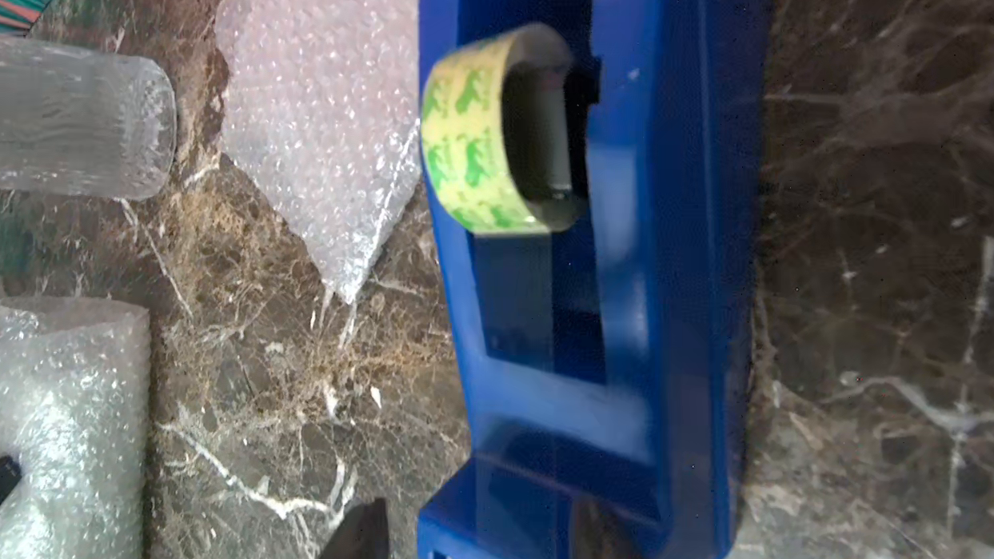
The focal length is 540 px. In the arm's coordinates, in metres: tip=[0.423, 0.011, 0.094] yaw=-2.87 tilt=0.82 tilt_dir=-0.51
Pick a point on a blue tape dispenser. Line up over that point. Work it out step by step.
Blue tape dispenser: at (623, 152)
Spot straight below the gripper: (538, 491)
Gap right in the image ~ 0.026 m
Gap up in the image ~ 0.061 m
Image right, in the arm's axes = (cos(yaw), sin(yaw)) = (cos(-2.87), sin(-2.87)) = (-0.963, -0.268)
Image up, in the arm's axes = (-sin(yaw), cos(yaw)) = (0.268, -0.963)
Move = gap right * image right + gap up * image up = 0.026 * (-0.963, -0.268) + 0.061 * (0.268, -0.963) = (-0.009, -0.066) m
New position = tip + move = (0.423, 0.011) + (-0.009, -0.066) = (0.414, -0.055) m
Length of the move = sqrt((-0.009)**2 + (-0.066)**2) = 0.067 m
Lined up before moving (within 0.02 m)? 0.067 >= 0.02, so no
